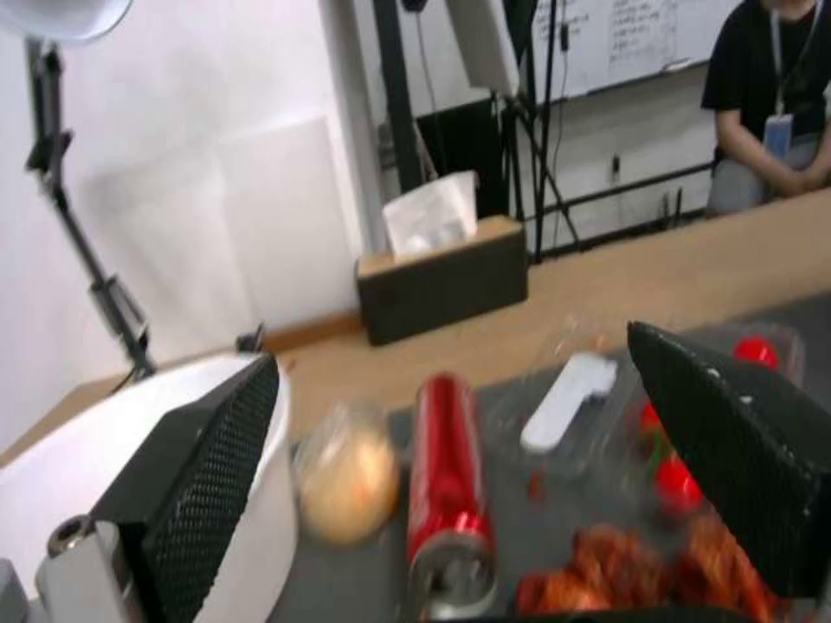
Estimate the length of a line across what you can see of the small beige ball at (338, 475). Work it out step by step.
Physical size ≈ 7.7 cm
Endpoints: (295, 482), (397, 466)
Apparent size = √((397 - 295)² + (482 - 466)²) = 103 px
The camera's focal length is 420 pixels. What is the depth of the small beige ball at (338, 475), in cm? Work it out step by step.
Depth = focal length × physical size / apparent size = 420 × 7.7 / 103 = 31.4 cm
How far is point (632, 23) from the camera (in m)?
2.132
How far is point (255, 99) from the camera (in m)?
0.555
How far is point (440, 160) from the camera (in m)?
2.376
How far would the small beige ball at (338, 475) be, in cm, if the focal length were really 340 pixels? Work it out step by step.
Depth = focal length × physical size / apparent size = 340 × 7.7 / 103 = 25.4 cm
